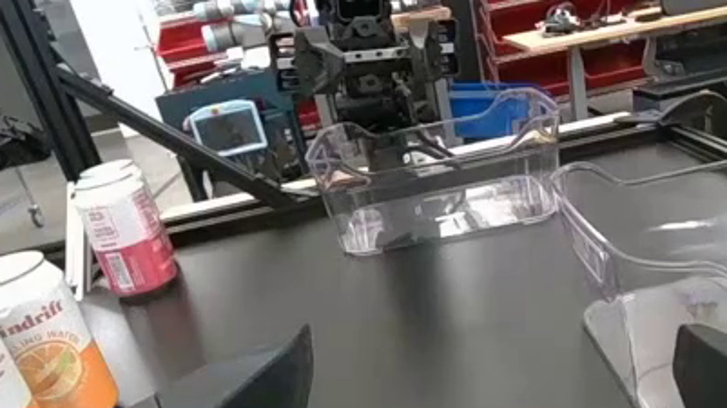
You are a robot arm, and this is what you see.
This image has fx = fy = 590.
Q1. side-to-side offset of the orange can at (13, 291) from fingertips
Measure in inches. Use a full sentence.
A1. I need to move sideways to line up with the orange can at (13, 291), and the move is 10.7in to the left.

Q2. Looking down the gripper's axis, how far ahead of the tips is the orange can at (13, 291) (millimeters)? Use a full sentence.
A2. Moving straight along its axis, the tool tip reaches the level of the orange can at (13, 291) after 227mm.

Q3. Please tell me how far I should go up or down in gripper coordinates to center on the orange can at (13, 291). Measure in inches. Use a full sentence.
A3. The TCP, moving up or down in gripper coordinates to center on the orange can at (13, 291), needs to go 3.9in down.

